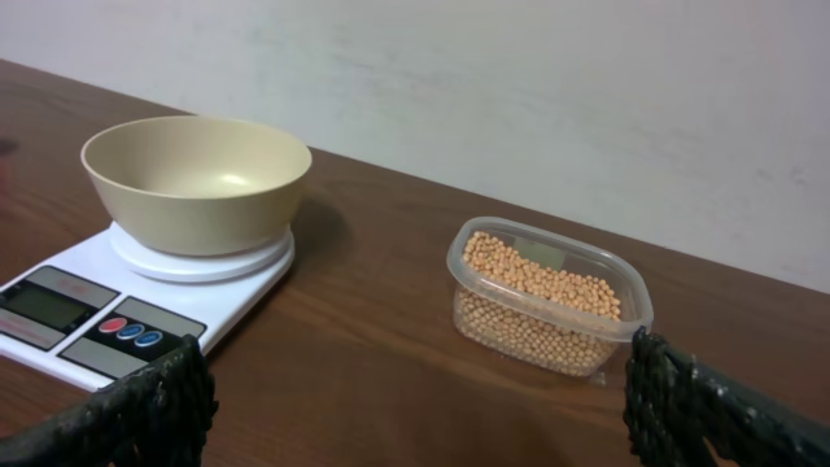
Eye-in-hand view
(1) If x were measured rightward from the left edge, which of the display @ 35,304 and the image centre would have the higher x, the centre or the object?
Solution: the centre
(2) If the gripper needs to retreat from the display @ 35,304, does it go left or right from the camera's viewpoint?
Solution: right
